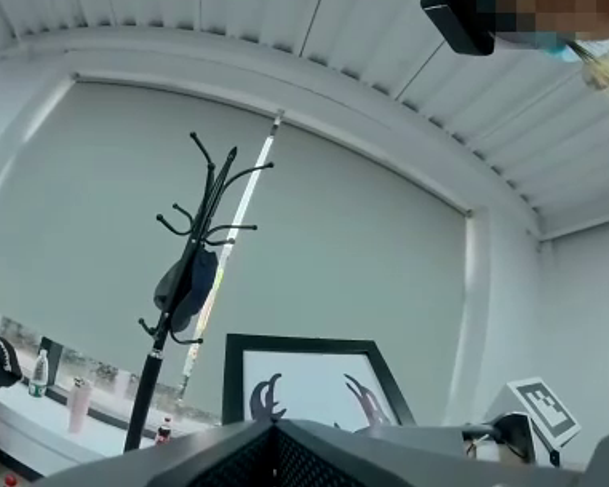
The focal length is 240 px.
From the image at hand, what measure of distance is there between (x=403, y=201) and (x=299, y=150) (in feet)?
2.569

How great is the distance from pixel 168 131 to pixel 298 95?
88.4 centimetres

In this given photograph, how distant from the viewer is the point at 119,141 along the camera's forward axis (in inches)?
47.10

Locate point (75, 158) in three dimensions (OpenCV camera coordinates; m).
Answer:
(-1.299, -0.585, 1.078)

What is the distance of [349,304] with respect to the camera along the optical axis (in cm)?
137.0

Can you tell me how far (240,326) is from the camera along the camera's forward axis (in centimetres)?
116.9

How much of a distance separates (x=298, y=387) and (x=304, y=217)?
4.216ft

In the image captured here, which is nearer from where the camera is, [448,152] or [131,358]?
[131,358]

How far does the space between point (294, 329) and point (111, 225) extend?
1152 mm

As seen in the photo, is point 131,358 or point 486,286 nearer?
point 131,358

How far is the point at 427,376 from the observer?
1.389 m

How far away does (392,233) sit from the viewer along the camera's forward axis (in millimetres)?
1588

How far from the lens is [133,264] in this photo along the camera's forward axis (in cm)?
106.3

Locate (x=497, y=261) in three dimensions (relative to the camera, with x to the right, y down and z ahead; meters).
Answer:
(1.632, 0.069, 1.792)

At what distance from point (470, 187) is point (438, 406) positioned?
69.74 inches

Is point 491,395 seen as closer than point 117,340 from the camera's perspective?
No

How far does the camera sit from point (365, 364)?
0.224 m

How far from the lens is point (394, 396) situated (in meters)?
0.197

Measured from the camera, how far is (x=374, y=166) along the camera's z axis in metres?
1.696

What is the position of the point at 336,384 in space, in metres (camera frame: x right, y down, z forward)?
(0.032, 0.127, 0.196)

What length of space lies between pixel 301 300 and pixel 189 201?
0.824 metres
